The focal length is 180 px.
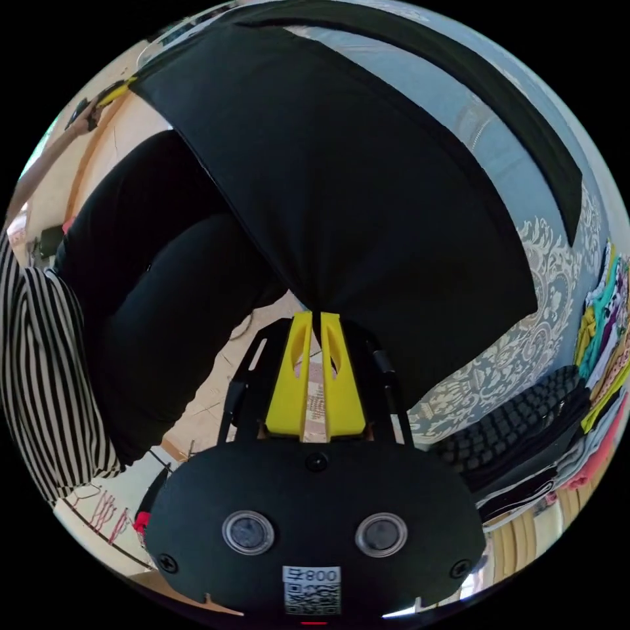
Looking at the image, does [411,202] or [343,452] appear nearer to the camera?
[343,452]

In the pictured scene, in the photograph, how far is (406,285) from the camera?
156mm

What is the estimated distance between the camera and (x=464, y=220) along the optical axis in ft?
0.413

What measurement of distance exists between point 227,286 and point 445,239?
0.219 metres

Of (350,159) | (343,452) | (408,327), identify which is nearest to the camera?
(343,452)

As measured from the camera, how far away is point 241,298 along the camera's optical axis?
19.3cm

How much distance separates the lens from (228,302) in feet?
0.597

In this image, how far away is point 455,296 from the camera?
0.152m

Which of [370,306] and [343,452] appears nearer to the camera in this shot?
[343,452]

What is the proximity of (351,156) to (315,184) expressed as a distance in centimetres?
4.2

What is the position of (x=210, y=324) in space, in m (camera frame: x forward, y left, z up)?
(0.174, 0.108, -0.004)

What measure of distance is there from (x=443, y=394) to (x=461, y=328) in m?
0.093

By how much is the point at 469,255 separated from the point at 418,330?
0.093m

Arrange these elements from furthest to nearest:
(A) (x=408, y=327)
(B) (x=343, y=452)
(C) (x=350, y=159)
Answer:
(A) (x=408, y=327), (C) (x=350, y=159), (B) (x=343, y=452)

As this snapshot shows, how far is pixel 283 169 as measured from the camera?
0.132 meters

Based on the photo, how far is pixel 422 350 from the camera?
0.563ft

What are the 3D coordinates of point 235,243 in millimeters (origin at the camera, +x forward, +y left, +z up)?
(171, 81, 79)

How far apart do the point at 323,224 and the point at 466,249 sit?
14.1 centimetres

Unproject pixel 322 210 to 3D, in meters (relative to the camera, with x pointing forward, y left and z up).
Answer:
(0.143, -0.007, 0.095)

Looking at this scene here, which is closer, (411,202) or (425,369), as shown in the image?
(411,202)

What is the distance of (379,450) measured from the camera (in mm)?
46

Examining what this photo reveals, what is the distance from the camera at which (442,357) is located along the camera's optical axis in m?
0.173

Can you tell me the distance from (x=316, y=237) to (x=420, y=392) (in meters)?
0.204
